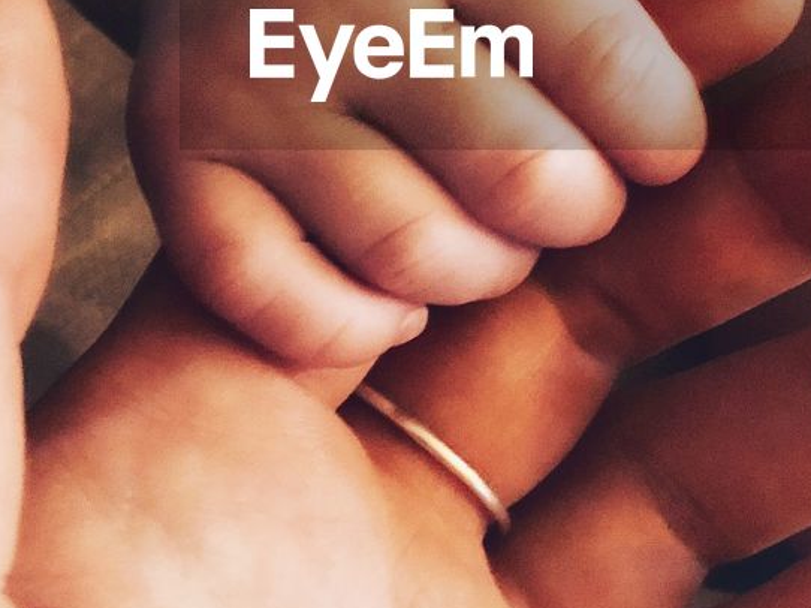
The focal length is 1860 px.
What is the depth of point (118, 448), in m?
0.155
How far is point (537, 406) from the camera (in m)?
0.183
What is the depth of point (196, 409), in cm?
15.9
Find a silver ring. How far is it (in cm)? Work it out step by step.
Pixel: (440, 454)
Endpoints: (362, 384), (509, 520)
Size in the image = sqrt((509 - 362)^2 + (520 - 384)^2) = 200 px
Actual size ≈ 1.9 cm
Depth = focal length * actual size / size in the image = 1860 * 1.9 / 200 = 17.7 cm
